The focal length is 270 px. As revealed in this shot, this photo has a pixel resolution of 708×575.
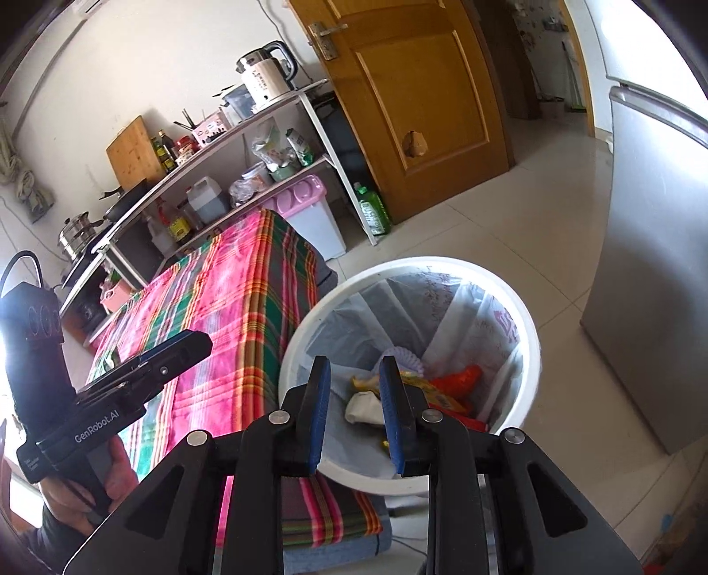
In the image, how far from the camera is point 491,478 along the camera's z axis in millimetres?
55

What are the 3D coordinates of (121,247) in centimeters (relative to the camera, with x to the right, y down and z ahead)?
(-103.2, -22.6, 88.1)

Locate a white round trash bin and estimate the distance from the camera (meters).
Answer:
[443,261], 0.283 meters

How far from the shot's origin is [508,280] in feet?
2.538

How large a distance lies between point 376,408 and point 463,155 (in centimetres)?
123.7

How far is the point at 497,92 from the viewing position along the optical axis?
2.993 feet

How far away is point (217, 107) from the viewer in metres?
0.840

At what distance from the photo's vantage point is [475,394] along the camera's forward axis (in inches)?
11.68

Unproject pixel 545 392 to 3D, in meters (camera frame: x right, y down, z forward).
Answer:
(0.458, 0.225, 0.498)

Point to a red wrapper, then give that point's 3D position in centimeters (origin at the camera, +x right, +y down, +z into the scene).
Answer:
[460, 378], at (13.3, 9.9, 30.5)

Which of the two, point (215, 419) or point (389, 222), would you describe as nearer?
point (215, 419)

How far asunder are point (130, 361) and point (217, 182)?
51.66 inches

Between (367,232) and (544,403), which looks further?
(367,232)

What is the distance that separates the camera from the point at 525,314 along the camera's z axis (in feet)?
0.653

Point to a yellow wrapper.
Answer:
[425,389]

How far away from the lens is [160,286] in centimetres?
52.0

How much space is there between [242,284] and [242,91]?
0.996 metres

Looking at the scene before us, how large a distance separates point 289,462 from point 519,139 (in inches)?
87.11

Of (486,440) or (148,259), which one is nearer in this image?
(486,440)

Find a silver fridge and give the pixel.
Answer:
(655,266)

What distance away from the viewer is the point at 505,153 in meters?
1.123

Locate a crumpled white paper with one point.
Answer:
[361,407]
